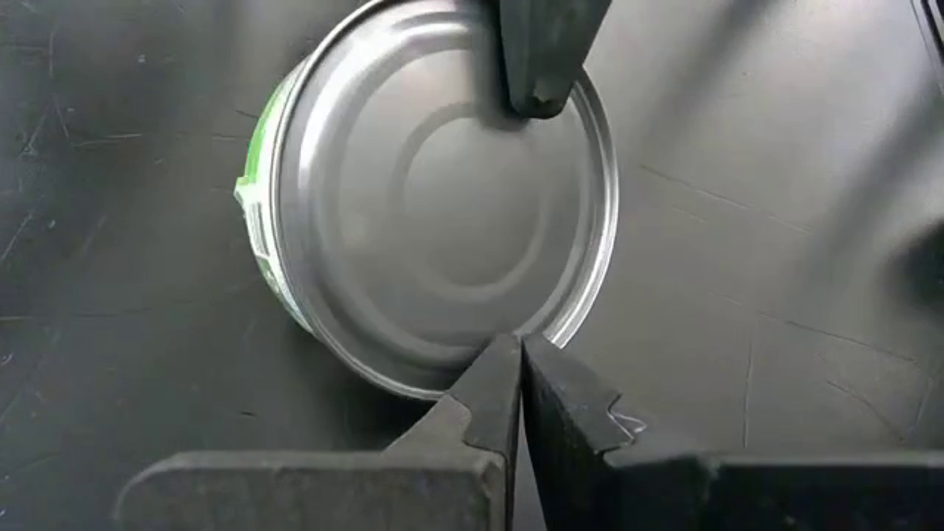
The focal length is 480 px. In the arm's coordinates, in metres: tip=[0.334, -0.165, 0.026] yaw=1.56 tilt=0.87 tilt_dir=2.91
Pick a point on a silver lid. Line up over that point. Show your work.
Silver lid: at (443, 192)
Spot straight below the gripper: (489, 383)
Error right in the image ~ -0.020 m
Error up in the image ~ 0.035 m
Image right, in the arm's axes = (cos(yaw), sin(yaw)) = (cos(1.56), sin(1.56)) = (0.011, 1.000)
Image up, in the arm's axes = (-sin(yaw), cos(yaw)) = (-1.000, 0.011)
Move = error right * image right + error up * image up = -0.020 * (0.011, 1.000) + 0.035 * (-1.000, 0.011) = (-0.035, -0.020) m
Target = tip + move = (0.334, -0.165) + (-0.035, -0.020) = (0.299, -0.185) m
Length of the move = sqrt((-0.035)**2 + (-0.020)**2) = 0.040 m
Lined up already (within 0.02 m)? 0.040 >= 0.02, so no
